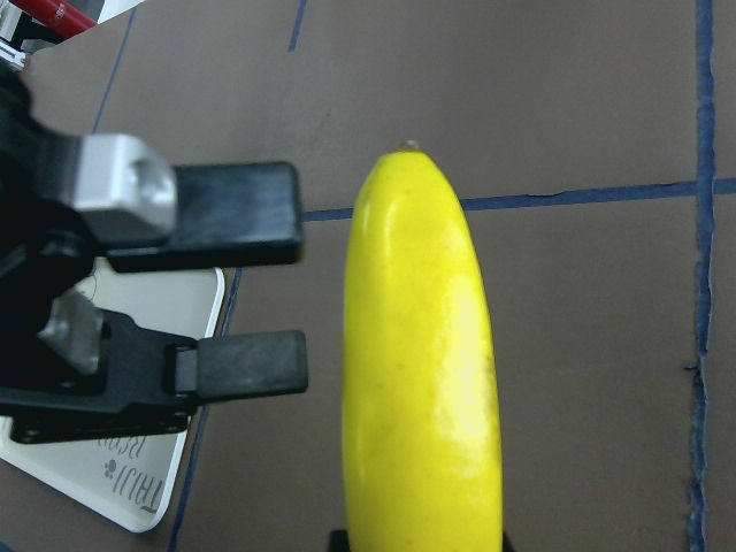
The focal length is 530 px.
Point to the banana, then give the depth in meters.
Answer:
[426, 368], 0.111 meters

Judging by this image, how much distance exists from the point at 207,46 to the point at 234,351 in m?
0.643

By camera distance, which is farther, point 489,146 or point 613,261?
point 489,146

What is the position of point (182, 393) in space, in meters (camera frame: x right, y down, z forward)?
(-0.063, 0.040, 0.178)

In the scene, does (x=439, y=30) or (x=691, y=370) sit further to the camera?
(x=439, y=30)

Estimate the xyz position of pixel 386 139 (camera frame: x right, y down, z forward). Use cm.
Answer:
(1.6, -12.3, 48.4)

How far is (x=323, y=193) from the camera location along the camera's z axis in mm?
509

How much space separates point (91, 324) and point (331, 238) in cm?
33.9

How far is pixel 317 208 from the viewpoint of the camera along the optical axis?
0.507 m

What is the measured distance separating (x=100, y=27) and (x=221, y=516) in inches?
34.26

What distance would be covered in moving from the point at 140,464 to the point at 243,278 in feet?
0.701

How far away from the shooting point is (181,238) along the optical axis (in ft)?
0.393

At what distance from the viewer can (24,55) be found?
1097 millimetres

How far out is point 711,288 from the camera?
1.019 ft

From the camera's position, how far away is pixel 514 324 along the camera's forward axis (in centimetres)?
36.9

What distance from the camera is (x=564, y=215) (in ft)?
1.222

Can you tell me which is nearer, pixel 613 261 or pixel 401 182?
pixel 401 182

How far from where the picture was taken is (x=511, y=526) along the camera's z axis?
332 mm
